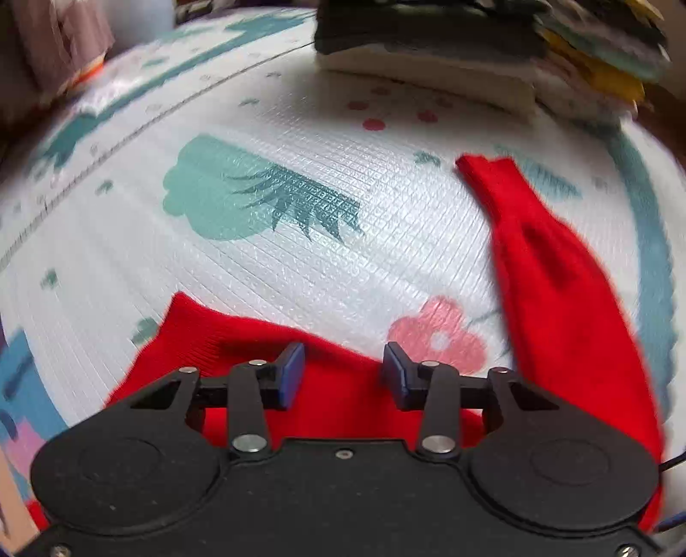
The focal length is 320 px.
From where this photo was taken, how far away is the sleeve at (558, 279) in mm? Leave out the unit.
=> 192
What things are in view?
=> A red garment, a stack of folded cloth, a patterned mat and a black two-fingered gripper are in view.
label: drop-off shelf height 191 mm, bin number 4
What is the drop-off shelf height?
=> 191 mm
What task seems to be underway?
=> The gripper seems to be handling a red garment, probably to fold it.
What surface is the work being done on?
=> It is being done on a pale mat printed with colorful shapes and flowers.
